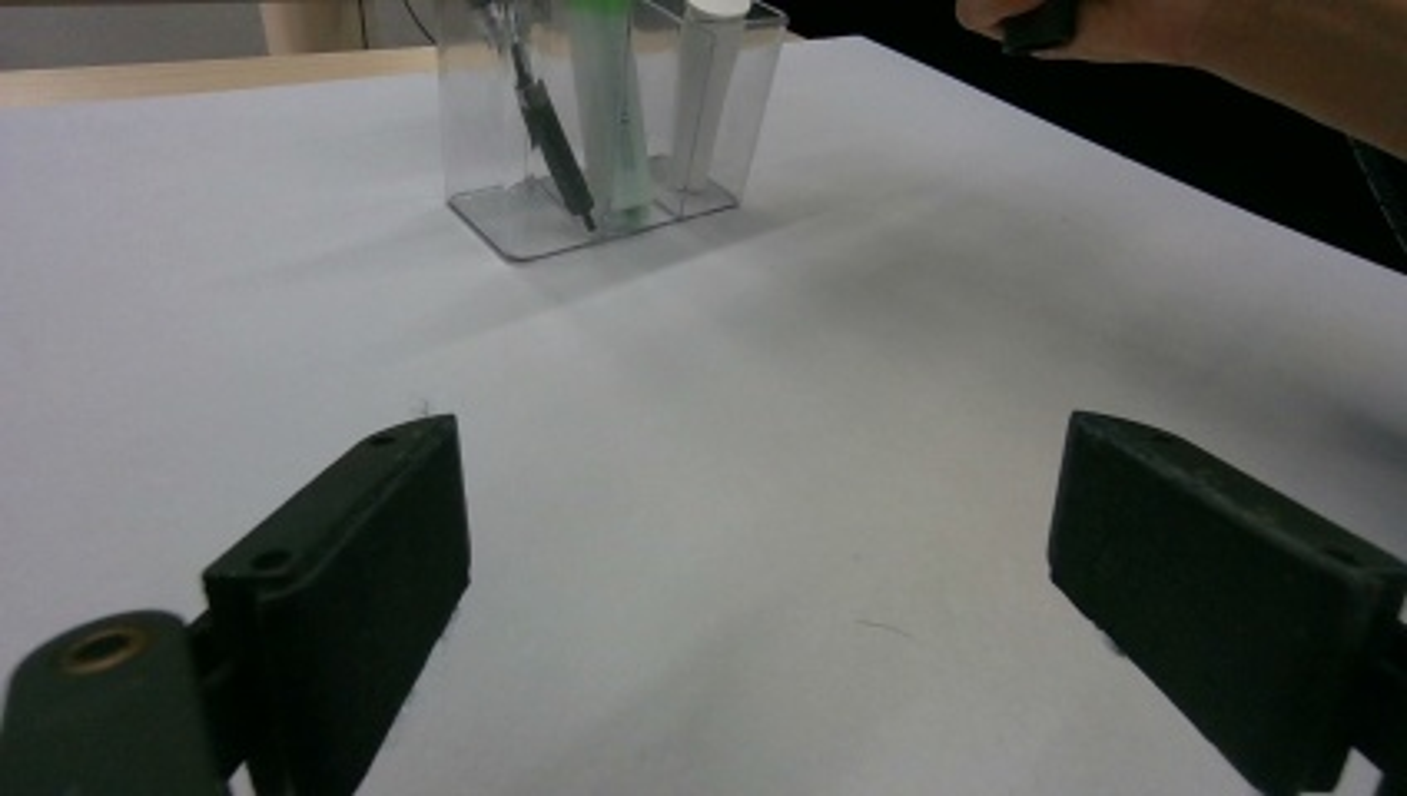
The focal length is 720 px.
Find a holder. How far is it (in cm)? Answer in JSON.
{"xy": [602, 91], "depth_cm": 25.3}
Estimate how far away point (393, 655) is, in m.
0.074
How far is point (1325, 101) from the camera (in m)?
0.269
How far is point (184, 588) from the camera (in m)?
0.159
